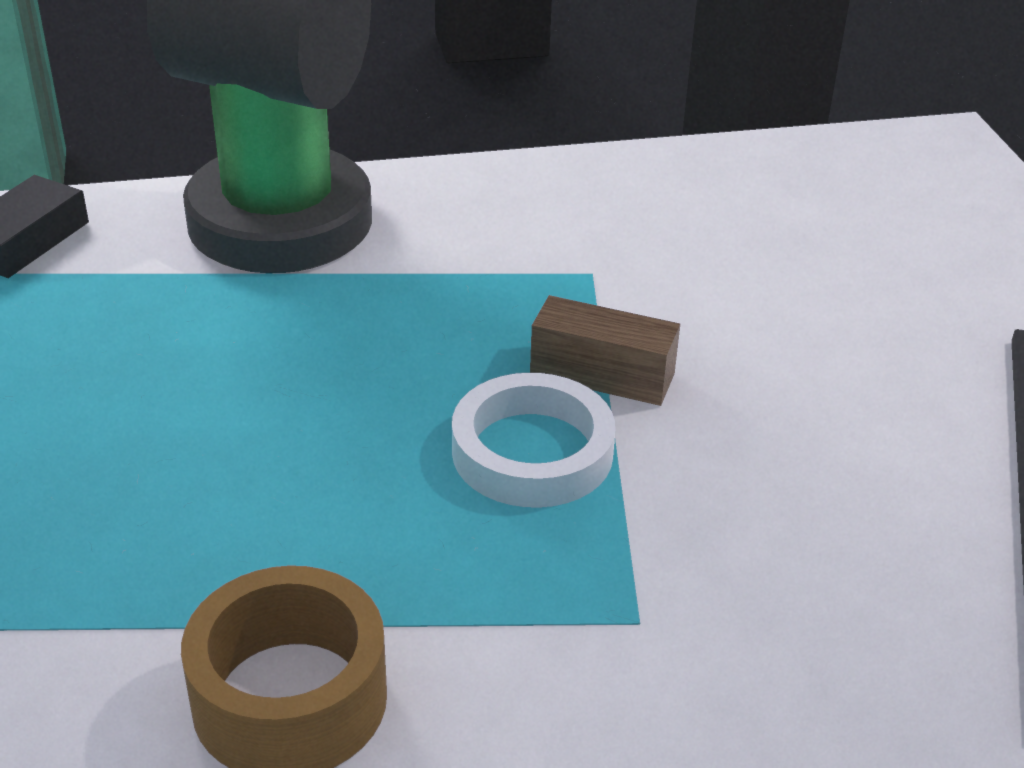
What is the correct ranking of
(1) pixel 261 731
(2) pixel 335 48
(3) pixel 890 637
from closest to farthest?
(1) pixel 261 731 < (3) pixel 890 637 < (2) pixel 335 48

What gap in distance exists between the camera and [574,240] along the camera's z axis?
3.670 ft

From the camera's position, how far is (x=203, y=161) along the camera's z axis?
106.25 inches

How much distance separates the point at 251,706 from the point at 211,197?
50.1 cm

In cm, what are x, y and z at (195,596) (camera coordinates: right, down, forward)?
(-18.0, 12.1, 81.7)

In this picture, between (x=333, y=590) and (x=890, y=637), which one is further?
(x=890, y=637)

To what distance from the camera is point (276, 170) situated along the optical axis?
3.437 feet

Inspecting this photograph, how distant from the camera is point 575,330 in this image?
952 millimetres

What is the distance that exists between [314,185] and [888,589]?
1.679 feet

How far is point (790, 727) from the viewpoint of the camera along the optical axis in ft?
2.479

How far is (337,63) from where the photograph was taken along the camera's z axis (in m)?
1.014

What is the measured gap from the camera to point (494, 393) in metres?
0.928

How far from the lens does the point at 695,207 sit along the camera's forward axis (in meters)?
1.161

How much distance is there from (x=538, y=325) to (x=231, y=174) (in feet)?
0.898

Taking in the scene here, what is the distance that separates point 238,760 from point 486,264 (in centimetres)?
47.9

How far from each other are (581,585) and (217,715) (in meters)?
0.229

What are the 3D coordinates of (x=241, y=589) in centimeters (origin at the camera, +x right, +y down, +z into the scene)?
(-14.2, 10.8, 75.7)

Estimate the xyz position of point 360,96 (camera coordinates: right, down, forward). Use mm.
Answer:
(-307, -583, 2916)

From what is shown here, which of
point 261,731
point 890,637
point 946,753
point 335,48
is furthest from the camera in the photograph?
point 335,48

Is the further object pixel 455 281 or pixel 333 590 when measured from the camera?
pixel 455 281

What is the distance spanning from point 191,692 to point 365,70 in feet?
7.993

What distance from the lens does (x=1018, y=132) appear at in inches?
112.61
